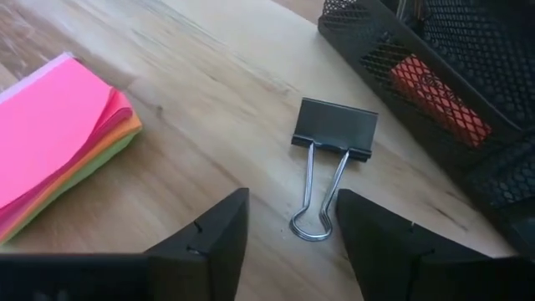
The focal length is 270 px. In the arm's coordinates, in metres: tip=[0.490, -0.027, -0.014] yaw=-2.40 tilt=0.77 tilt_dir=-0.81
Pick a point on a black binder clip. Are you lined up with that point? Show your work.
Black binder clip: pixel (333, 130)
Where the gripper would land if lowered vertically: (293, 200)
Error right in the picture ~ 0.017 m
Error up in the picture ~ 0.029 m
Picture right, in the arm's axes = (cos(yaw), sin(yaw)) = (cos(-2.40), sin(-2.40)) = (-0.737, -0.675)
Picture up, in the arm's axes = (-sin(yaw), cos(yaw)) = (0.675, -0.737)
Move = error right * picture right + error up * picture up = 0.017 * (-0.737, -0.675) + 0.029 * (0.675, -0.737) = (0.007, -0.033) m
New position = tip + move = (0.490, -0.027) + (0.007, -0.033) = (0.497, -0.060) m
Distance to move = sqrt(0.007**2 + (-0.033)**2) = 0.034 m
Lined up (within 0.02 m)? 0.034 >= 0.02, so no
